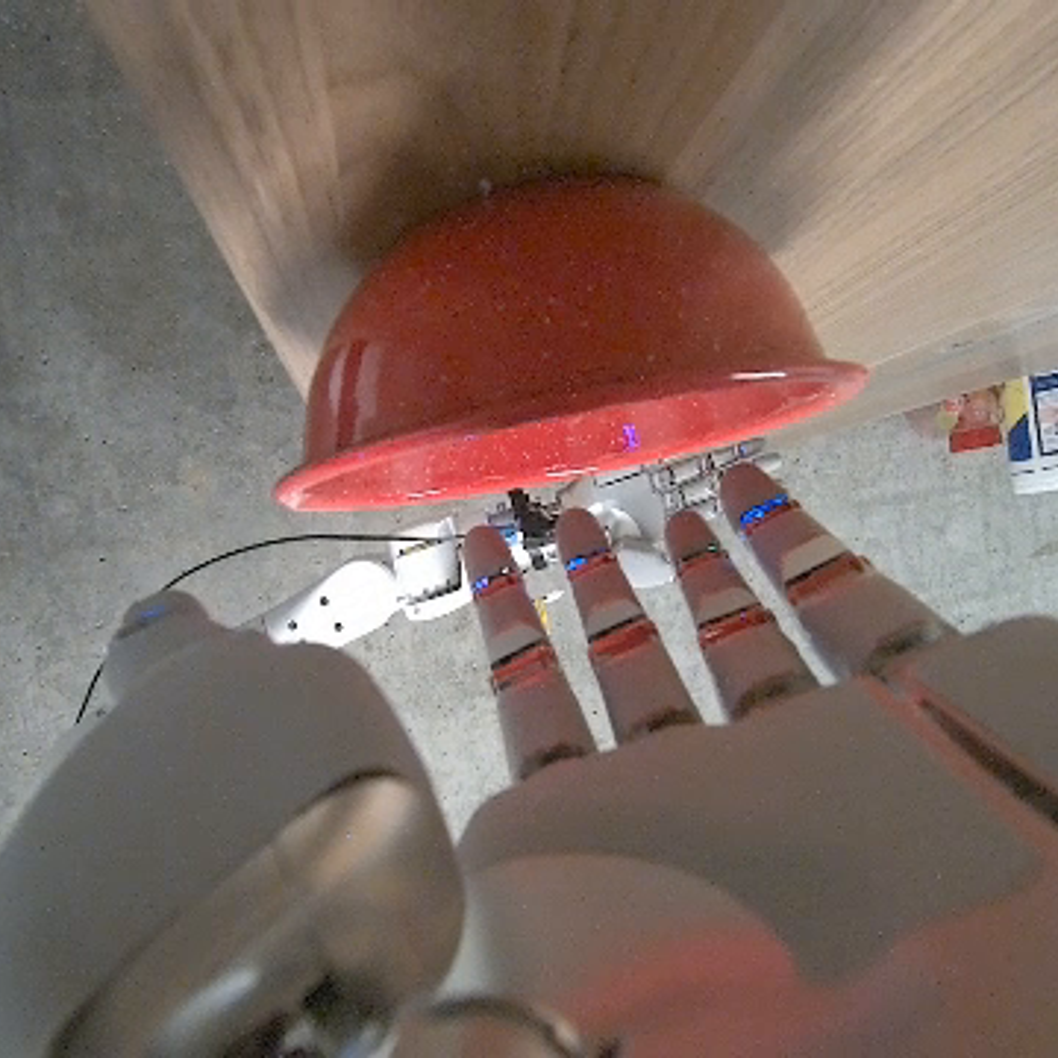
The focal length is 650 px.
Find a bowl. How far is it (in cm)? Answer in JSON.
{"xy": [551, 324], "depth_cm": 12.2}
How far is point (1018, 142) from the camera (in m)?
0.174
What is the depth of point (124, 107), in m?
0.948
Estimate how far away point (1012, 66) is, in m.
0.138
